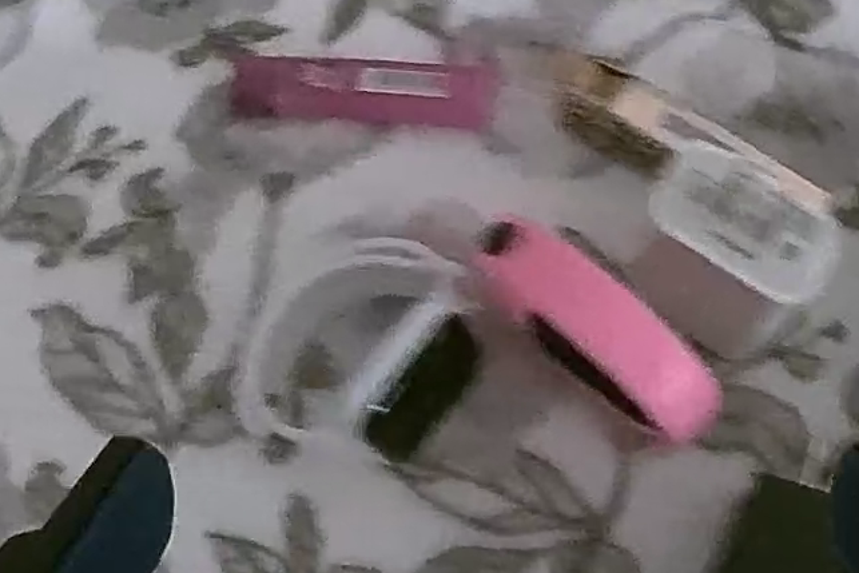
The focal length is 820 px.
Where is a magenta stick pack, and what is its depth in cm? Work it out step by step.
Position in the image: (369, 91)
Edge pixels: (231, 88), (496, 95)
Apparent span = sqrt((496 - 231)**2 + (95 - 88)**2) = 265 px
Actual span ~ 8.1 cm
Distance from the camera = focal length * actual span / apparent span = 820 * 8.1 / 265 = 25.1 cm
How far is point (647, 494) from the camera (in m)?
0.192
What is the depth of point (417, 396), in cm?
18.5
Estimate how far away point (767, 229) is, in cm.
17.8
